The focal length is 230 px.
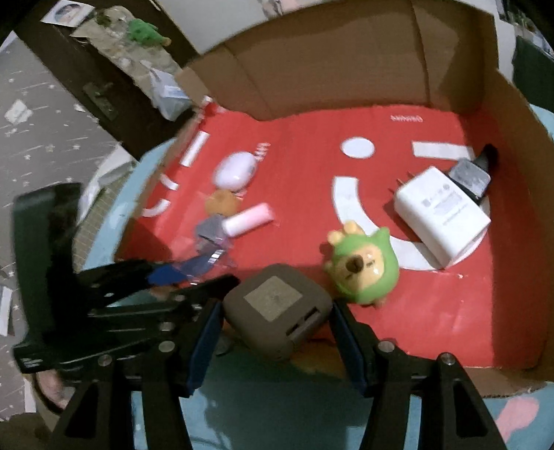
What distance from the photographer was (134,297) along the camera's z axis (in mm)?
234

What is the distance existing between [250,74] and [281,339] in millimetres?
288

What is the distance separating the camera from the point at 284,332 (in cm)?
9.4

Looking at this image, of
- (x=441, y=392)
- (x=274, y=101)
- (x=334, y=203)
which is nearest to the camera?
(x=441, y=392)

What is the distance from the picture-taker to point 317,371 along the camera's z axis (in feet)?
0.281

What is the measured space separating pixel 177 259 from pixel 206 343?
0.521ft

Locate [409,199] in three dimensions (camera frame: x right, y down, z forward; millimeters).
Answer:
(85, -18, 127)

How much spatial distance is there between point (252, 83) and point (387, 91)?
16.5 centimetres

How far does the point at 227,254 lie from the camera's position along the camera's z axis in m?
0.198

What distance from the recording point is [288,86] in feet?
0.799

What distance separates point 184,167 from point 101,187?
31.74 inches

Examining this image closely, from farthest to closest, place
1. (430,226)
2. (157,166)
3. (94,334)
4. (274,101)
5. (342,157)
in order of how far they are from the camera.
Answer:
(274,101), (157,166), (342,157), (430,226), (94,334)

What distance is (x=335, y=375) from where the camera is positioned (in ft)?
0.270

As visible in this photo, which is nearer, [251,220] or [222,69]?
[251,220]

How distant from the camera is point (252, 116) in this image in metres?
0.304

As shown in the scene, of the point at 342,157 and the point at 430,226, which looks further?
the point at 342,157

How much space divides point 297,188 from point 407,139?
0.123 meters

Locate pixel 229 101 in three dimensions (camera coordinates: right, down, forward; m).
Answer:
(-0.067, -0.181, 0.288)

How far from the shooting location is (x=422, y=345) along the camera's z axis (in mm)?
99

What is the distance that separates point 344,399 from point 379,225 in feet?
0.400

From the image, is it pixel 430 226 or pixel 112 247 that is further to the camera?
pixel 112 247

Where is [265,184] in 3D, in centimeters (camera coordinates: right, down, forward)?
(-1.2, -4.2, 22.8)

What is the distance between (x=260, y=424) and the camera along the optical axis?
11.1 centimetres
